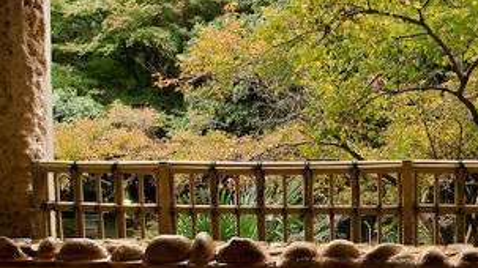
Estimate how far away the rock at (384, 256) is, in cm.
505.9
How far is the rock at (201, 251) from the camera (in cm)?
527.0
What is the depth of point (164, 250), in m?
5.31
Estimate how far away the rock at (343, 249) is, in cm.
510.9
